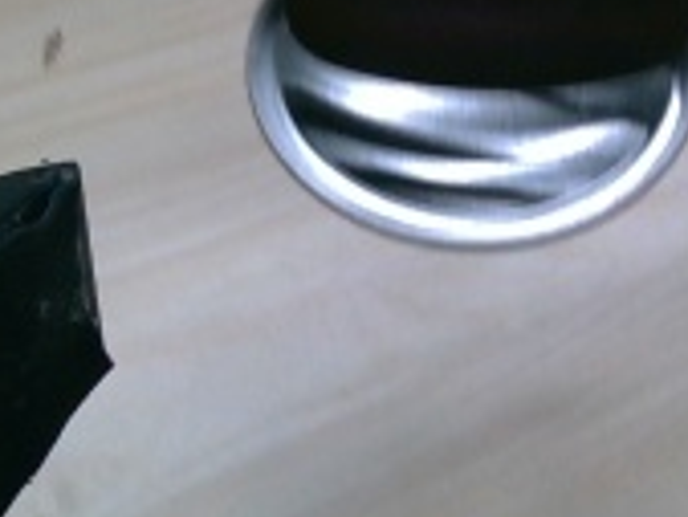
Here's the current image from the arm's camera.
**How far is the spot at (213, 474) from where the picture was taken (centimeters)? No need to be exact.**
~24 cm

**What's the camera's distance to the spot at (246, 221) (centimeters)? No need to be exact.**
~27 cm

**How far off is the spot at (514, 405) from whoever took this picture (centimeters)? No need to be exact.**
~23 cm

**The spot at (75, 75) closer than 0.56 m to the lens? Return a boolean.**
true

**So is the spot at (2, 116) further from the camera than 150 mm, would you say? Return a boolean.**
true

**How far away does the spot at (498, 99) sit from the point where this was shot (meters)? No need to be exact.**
~0.27 m

